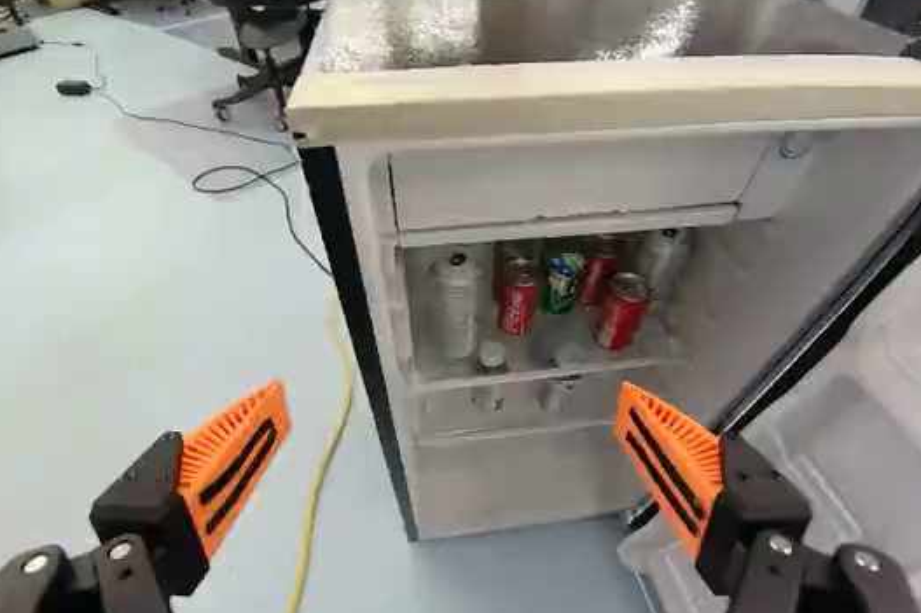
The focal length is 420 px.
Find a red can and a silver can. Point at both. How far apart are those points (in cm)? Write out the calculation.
Red can: at (628, 290), depth ≈ 54.2 cm
Silver can: at (457, 269), depth ≈ 48.9 cm
Offset across the image ≈ 22.4 cm
Depth offset = 54.2 − 48.9 = 5.3 cm
Distance = √(offset across the image² + depth offset²) = √(22.4² + 5.3²) = 23.0 cm
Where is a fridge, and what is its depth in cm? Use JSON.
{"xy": [549, 112], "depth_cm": 22.3}
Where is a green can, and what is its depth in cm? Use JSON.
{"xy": [561, 264], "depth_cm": 57.0}
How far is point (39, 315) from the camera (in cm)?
116.1
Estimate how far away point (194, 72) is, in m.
2.553
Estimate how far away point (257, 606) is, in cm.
69.0
